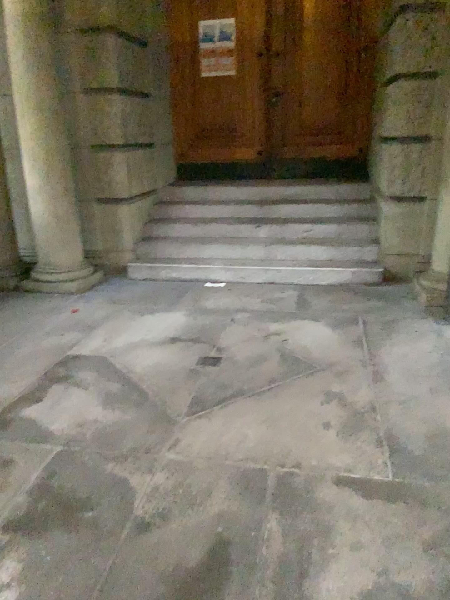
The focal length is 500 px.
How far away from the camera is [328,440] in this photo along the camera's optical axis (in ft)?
7.63

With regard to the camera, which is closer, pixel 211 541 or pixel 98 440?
pixel 211 541

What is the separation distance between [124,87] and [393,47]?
2.48 metres

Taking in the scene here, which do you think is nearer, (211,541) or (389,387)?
(211,541)

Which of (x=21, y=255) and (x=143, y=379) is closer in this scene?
(x=143, y=379)

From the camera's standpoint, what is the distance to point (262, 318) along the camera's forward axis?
3867mm

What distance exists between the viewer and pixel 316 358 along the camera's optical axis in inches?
125

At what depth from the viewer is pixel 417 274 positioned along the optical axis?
443cm

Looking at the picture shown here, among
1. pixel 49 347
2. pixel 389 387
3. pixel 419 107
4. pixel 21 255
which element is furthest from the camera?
pixel 21 255

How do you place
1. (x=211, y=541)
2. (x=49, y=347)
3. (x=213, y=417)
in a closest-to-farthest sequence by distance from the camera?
(x=211, y=541) → (x=213, y=417) → (x=49, y=347)

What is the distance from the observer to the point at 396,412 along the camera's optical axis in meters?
2.54

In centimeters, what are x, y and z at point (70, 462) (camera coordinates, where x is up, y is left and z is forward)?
(-75, 69, 223)

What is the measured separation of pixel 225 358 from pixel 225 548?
1.56 m

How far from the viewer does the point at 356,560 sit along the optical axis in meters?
1.67

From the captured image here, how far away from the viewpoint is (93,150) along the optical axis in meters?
4.84

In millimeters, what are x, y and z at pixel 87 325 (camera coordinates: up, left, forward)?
(-250, 1061, 3842)

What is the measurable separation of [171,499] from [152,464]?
0.25m

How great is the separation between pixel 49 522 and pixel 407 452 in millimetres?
1523

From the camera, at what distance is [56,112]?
14.9 feet

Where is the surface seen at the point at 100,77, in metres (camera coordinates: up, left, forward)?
(2.01, 1.15, 4.64)

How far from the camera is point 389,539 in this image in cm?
175

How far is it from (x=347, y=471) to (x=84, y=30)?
14.3 feet

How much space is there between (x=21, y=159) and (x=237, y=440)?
10.8 ft
